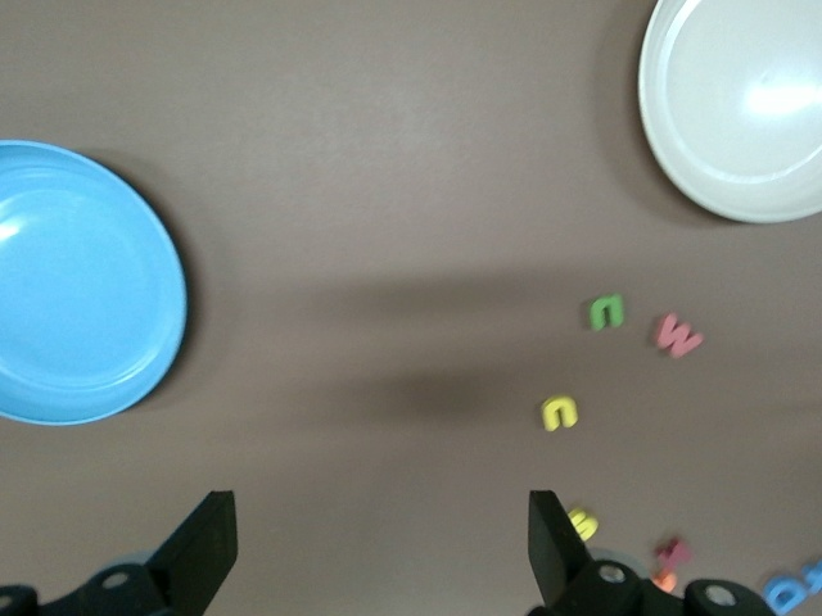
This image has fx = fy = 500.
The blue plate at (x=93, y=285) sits 307 millimeters from the gripper's fingertips.
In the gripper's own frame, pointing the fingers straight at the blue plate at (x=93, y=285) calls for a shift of 223 millimeters to the left and 65 millimeters up.
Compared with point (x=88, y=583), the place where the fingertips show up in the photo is higher.
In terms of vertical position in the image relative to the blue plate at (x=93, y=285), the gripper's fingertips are further down.
